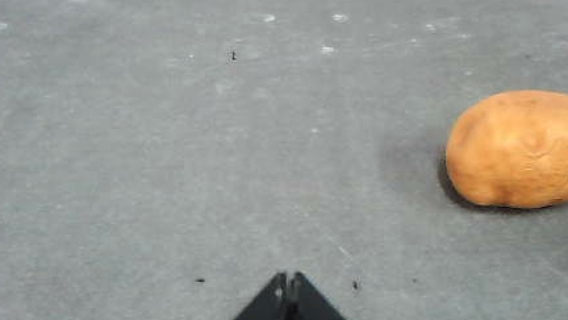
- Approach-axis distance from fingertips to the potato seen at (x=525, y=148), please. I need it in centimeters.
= 15.9
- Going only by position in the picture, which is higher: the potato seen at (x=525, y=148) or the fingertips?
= the potato seen at (x=525, y=148)
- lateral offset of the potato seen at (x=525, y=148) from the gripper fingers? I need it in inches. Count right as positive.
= +4.5
